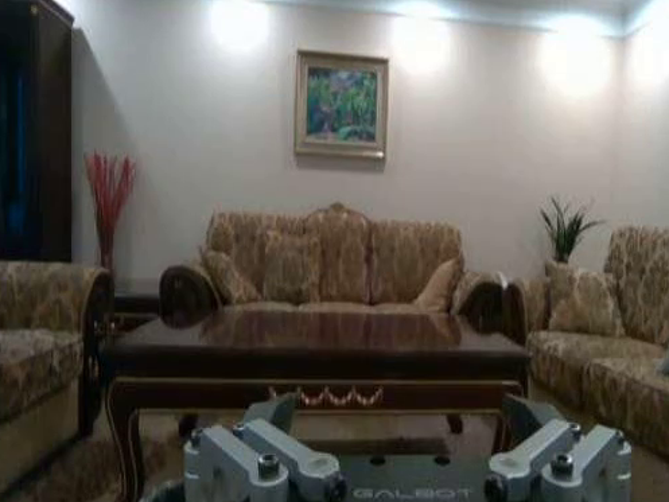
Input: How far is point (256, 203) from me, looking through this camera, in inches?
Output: 145.9 inches
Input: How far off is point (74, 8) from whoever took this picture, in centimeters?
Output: 368.0 centimeters
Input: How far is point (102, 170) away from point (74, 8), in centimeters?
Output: 102.5 centimeters
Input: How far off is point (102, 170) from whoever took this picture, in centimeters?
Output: 351.9 centimeters
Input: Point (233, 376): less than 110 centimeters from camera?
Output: no
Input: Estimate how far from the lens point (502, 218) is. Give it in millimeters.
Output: 3714 millimeters
